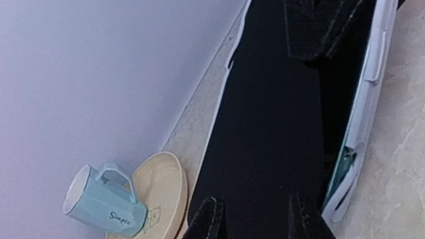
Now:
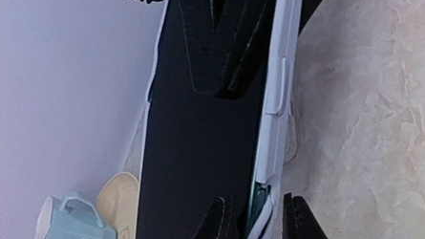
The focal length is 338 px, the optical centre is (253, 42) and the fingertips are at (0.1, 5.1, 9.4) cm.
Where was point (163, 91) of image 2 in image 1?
[246, 58]
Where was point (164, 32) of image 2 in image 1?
[254, 3]
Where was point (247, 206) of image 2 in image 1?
[331, 172]
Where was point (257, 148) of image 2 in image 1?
[351, 113]
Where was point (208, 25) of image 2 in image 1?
out of view
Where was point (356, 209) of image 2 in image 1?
[401, 213]
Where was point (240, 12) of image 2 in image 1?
out of view
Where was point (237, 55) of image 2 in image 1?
[340, 24]
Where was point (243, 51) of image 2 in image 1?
[345, 21]
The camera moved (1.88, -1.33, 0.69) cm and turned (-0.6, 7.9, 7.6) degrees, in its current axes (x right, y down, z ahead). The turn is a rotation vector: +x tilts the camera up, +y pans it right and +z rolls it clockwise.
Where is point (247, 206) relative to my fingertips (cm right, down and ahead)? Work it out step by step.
Same point in image 1: (331, 172)
Lens distortion: too large to triangulate
Depth by eye ≈ 9.5 cm
Right of the camera ≈ -0.2 cm
Down from the camera ≈ 5.0 cm
From the fingertips = (right, down, depth) - fingertips = (-0.2, 5.0, 9.5) - (0.1, 5.1, 9.4) = (-0.3, -0.1, 0.1) cm
If I closed now, would that point be between the fingertips? yes
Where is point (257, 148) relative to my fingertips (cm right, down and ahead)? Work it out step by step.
Same point in image 1: (351, 113)
Lens distortion: too large to triangulate
Depth by eye ≈ 9.9 cm
Right of the camera = (x - centre x) × depth / focal length = (257 - 253) × 9.9 / 338 = 0.1 cm
Down from the camera = (y - centre y) × depth / focal length = (148 - 42) × 9.9 / 338 = 3.1 cm
From the fingertips = (right, down, depth) - fingertips = (0.1, 3.1, 9.9) - (0.1, 5.1, 9.4) = (0.0, -2.0, 0.5) cm
If I closed now, would that point be between the fingertips? maybe
